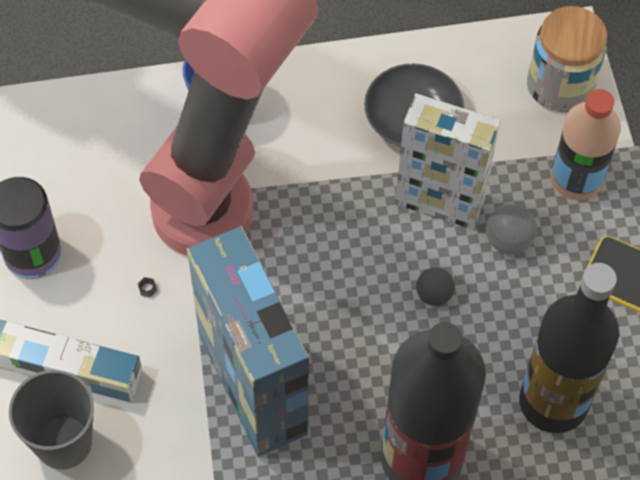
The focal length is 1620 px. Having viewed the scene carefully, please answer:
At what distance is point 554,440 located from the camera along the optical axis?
1727 millimetres

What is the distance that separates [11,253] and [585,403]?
63.2cm

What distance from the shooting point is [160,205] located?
1.768 m

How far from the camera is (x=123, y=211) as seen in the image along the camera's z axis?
6.068 ft

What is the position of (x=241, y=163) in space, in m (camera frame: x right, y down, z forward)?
(-0.084, -0.082, 1.744)

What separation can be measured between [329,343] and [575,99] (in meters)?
0.415

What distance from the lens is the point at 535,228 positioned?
179.9 centimetres

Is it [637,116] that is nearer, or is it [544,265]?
[544,265]

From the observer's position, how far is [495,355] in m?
1.772

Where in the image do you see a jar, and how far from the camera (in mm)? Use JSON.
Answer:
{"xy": [567, 58], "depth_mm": 1821}

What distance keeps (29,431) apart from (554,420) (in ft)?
1.800

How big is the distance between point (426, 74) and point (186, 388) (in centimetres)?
47.7

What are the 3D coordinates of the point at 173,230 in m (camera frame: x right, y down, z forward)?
(-0.163, -0.011, 1.799)

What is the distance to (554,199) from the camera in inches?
73.32

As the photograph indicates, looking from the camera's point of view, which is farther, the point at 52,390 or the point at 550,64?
the point at 550,64

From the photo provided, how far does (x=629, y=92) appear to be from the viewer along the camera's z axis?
2753 millimetres

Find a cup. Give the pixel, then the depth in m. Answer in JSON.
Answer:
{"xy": [54, 417], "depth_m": 1.725}

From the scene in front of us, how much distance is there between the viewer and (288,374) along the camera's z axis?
1.554 m

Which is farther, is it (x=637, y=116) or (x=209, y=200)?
(x=637, y=116)
